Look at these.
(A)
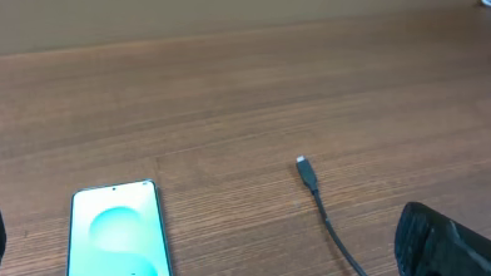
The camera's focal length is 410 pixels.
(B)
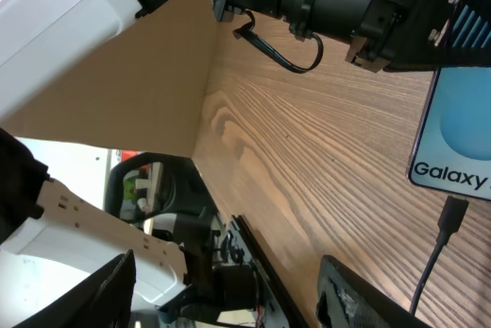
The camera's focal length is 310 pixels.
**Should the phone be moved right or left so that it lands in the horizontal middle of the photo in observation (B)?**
left

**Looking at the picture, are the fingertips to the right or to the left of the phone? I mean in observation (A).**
right

